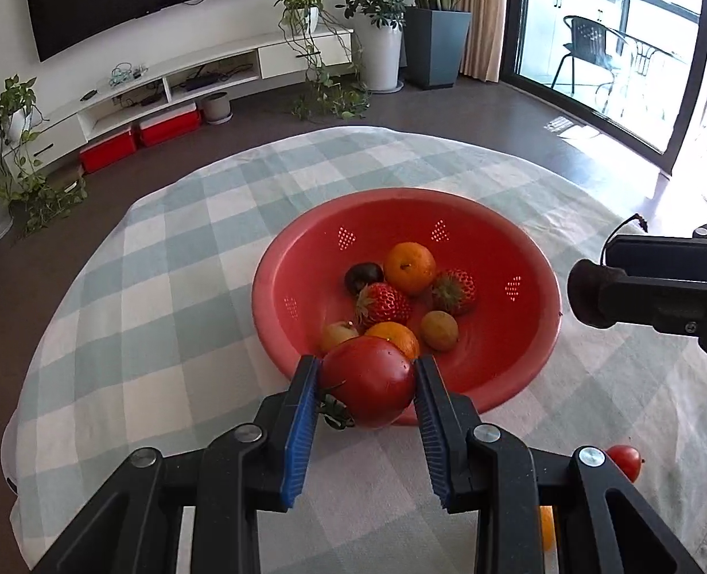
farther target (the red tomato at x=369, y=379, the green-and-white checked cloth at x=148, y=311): the green-and-white checked cloth
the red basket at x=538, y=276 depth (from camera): 21.2 centimeters
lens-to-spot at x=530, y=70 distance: 210.3 centimeters
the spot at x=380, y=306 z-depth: 23.5 centimeters
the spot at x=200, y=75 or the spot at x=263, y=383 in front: the spot at x=263, y=383
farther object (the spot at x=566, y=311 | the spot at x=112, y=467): the spot at x=566, y=311
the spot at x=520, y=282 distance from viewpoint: 23.0 centimeters
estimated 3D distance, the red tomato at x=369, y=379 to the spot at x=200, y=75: 212.0 centimeters
